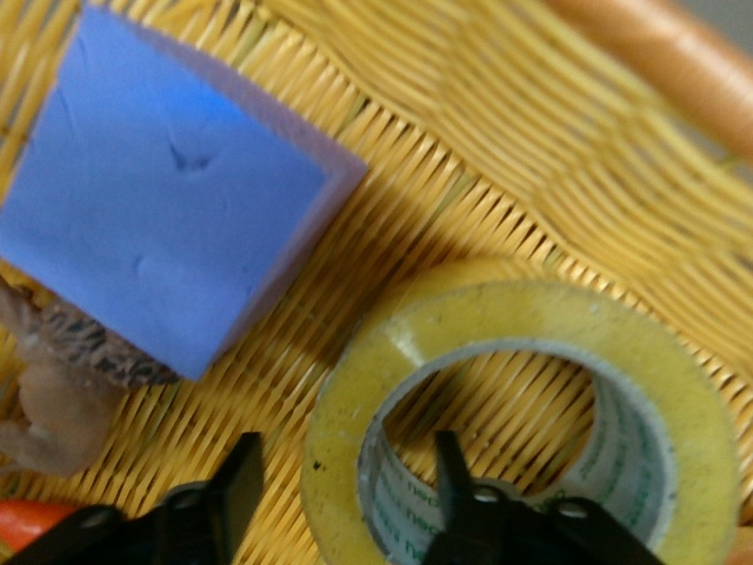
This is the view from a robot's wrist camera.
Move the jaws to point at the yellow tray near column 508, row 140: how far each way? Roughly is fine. Slide 5 centimeters right and 10 centimeters up.
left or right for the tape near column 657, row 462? My answer: right.
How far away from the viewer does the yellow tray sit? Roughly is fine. Depth: 12 centimeters.
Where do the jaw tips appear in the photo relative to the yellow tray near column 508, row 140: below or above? In the photo, the jaw tips are below the yellow tray near column 508, row 140.
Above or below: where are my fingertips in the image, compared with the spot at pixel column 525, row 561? The fingertips appear above the spot at pixel column 525, row 561 in the image.
